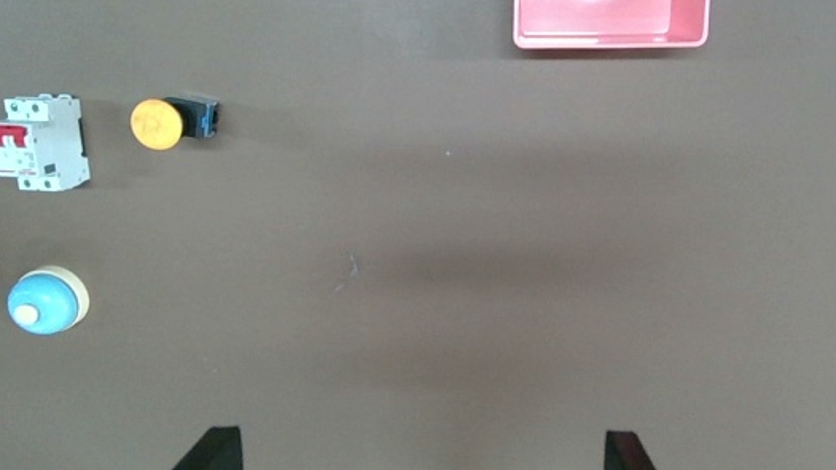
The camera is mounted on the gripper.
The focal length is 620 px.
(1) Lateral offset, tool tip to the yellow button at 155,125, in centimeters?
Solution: left 23.2 cm
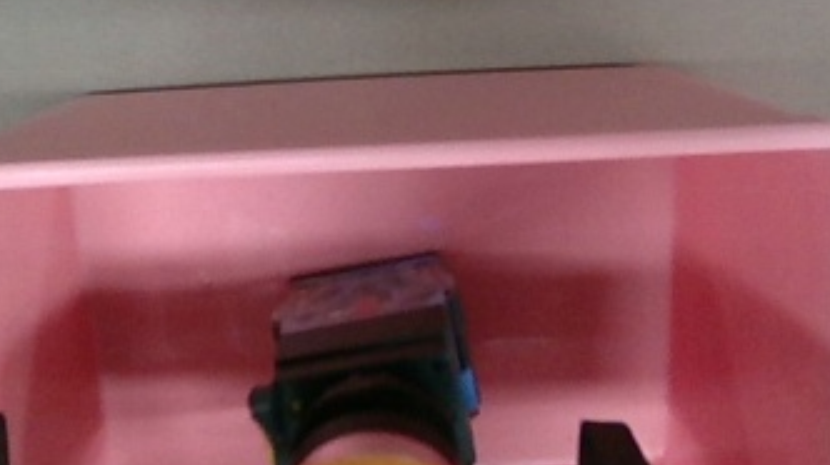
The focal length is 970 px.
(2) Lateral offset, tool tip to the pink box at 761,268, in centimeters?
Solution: right 8.1 cm
